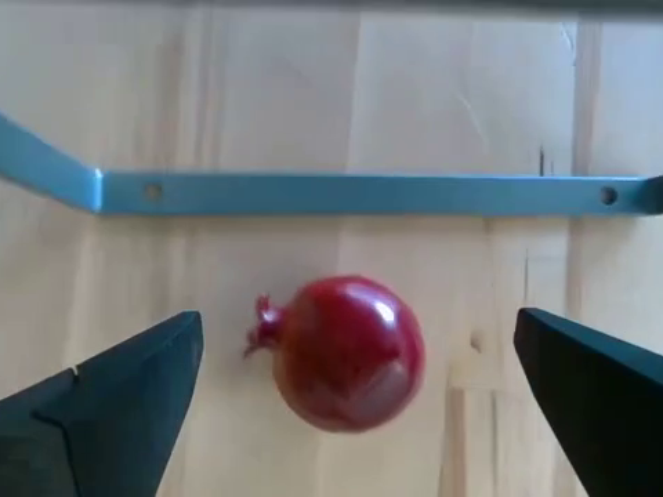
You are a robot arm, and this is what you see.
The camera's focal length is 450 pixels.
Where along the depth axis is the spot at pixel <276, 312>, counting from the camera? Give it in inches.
5.2 inches
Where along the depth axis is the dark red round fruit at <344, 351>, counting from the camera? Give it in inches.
4.8 inches
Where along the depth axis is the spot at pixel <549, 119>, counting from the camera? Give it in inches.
6.9 inches
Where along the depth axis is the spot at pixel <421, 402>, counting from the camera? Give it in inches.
6.4 inches
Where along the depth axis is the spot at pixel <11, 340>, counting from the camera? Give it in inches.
5.8 inches
